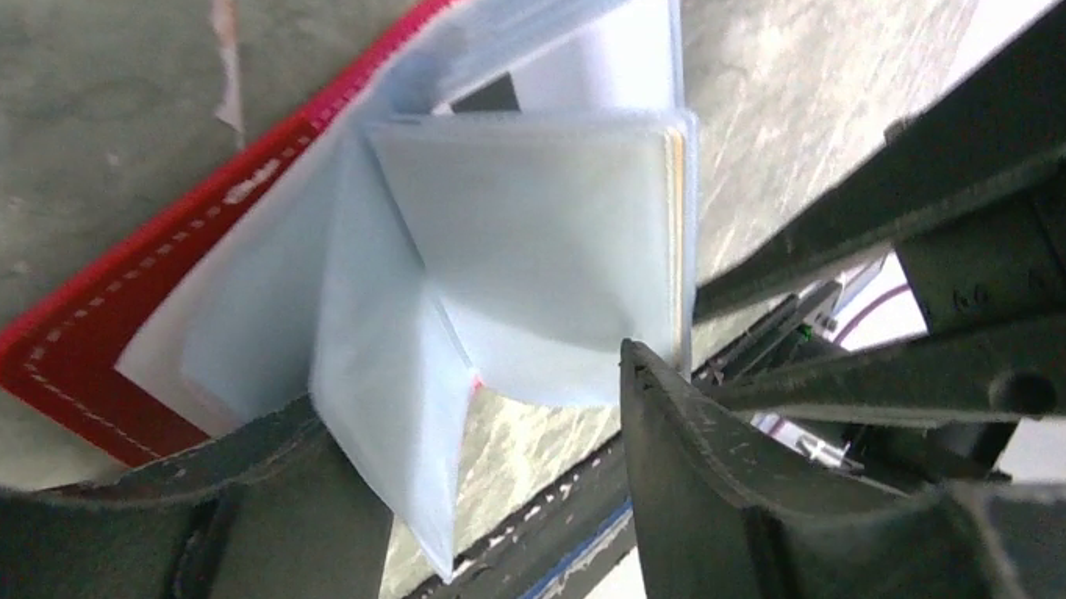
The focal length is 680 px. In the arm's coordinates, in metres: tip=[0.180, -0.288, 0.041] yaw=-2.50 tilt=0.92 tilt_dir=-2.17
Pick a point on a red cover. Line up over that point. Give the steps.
Red cover: pixel (50, 357)
Going straight down, the gripper lands at: (497, 339)
Gap right in the picture ~ -0.072 m
Gap up in the picture ~ 0.031 m (measured parallel to the ground, though from here the point appears below the landing spot)
Picture right, in the arm's axes = (cos(yaw), sin(yaw)) = (cos(-2.50), sin(-2.50)) = (-0.801, -0.598)
Picture up, in the arm's axes = (-sin(yaw), cos(yaw)) = (0.598, -0.801)
Move = gap right * picture right + gap up * picture up = -0.072 * (-0.801, -0.598) + 0.031 * (0.598, -0.801) = (0.076, 0.018) m
New position = tip + move = (0.180, -0.288) + (0.076, 0.018) = (0.256, -0.270) m
Length of the move = sqrt(0.076**2 + 0.018**2) = 0.078 m
Already lined up (within 0.02 m)? 0.078 >= 0.02, so no
